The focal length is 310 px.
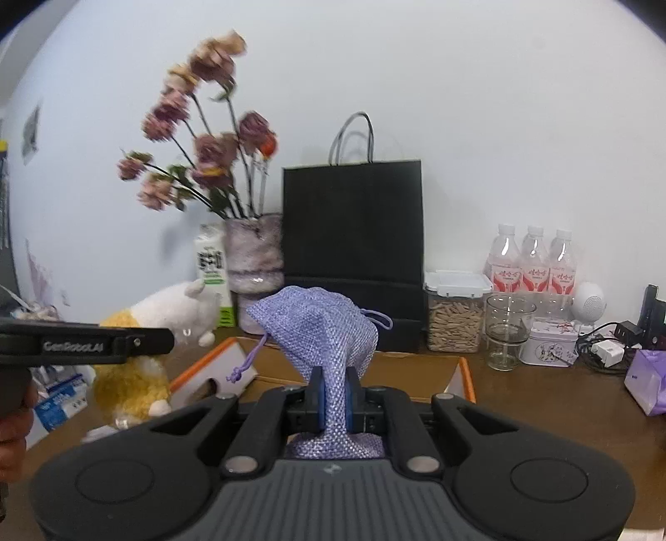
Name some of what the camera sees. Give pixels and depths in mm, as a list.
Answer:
- lilac woven drawstring pouch (321, 329): 141 mm
- open cardboard box (416, 366): 390 mm
- brown desk (541, 400): 358 mm

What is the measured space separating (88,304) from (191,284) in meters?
1.283

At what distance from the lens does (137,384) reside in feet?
0.538

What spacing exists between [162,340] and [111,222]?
996 mm

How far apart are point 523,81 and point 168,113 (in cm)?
65.4

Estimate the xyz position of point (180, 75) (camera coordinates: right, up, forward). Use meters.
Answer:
(-0.272, 0.400, 0.392)

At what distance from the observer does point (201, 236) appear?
0.633 meters

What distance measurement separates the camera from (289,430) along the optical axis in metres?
0.089

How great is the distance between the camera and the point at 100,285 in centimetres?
98.4

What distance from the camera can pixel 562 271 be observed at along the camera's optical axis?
1.524ft

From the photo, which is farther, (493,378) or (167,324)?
(493,378)

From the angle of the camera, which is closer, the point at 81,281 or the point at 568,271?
the point at 568,271

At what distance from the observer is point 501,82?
0.424 meters

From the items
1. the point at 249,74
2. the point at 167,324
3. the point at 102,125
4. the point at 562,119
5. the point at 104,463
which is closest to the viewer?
the point at 104,463

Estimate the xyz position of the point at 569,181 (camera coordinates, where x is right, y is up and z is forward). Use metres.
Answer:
(0.464, 0.234, 0.444)

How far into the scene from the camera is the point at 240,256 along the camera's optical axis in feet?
1.887

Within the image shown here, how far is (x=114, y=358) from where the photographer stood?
134 millimetres

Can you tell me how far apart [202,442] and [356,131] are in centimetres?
62.2
